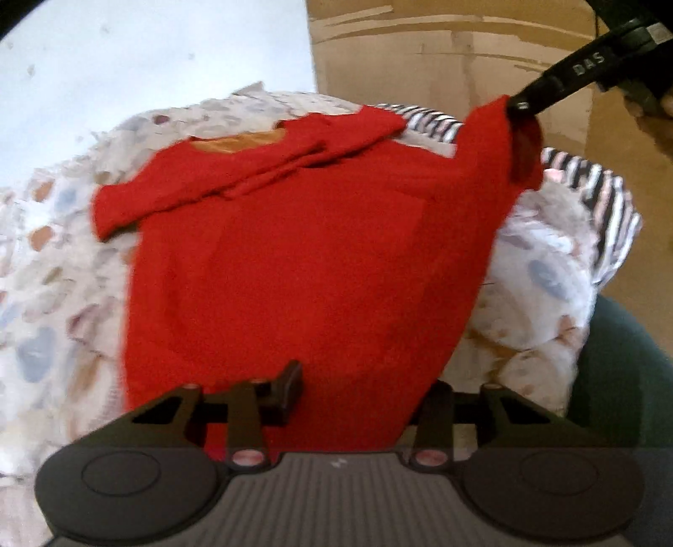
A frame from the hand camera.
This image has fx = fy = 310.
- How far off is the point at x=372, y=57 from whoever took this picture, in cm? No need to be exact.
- About 96 centimetres from the camera.
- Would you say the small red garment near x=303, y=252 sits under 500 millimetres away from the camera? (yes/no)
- Yes
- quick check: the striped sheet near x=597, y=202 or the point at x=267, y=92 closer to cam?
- The striped sheet near x=597, y=202, by the look of it.
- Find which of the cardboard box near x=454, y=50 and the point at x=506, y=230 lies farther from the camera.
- It would be the cardboard box near x=454, y=50.
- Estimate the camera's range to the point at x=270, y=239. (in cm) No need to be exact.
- It's roughly 23 centimetres from the lens.
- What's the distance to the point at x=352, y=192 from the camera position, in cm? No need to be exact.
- It's 26 centimetres away.
